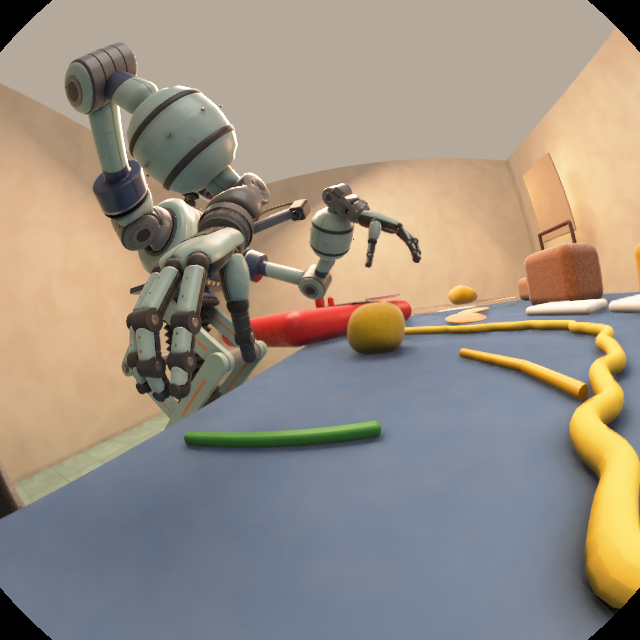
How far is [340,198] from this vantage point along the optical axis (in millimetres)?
512

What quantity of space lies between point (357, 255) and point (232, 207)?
3240 millimetres

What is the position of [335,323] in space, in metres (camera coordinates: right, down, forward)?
(0.062, 0.014, 1.005)

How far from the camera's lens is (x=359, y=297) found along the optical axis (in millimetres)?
3341

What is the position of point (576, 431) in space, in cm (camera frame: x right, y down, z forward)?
(15.0, 6.5, 8.0)

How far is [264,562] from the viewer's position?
7.2 cm

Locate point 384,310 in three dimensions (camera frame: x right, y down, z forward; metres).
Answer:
(0.141, -0.021, 0.539)

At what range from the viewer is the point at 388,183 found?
10.505 ft

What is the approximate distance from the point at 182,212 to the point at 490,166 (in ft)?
14.779

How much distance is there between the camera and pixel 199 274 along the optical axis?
0.156 metres

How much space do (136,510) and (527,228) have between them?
4.639 meters

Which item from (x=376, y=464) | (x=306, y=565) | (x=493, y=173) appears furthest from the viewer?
(x=493, y=173)

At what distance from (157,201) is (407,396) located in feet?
11.276

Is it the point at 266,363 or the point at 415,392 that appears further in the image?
the point at 266,363

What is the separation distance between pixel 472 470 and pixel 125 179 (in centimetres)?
59.0

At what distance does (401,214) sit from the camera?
319.5 cm

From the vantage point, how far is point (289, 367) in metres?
0.555

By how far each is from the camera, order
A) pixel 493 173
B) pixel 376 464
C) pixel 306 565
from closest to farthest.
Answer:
pixel 306 565 → pixel 376 464 → pixel 493 173

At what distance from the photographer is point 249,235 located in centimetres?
25.7

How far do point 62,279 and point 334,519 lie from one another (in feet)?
7.962

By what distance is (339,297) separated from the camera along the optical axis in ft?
11.109

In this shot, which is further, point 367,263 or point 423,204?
point 423,204

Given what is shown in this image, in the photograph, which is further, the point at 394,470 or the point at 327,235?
the point at 327,235
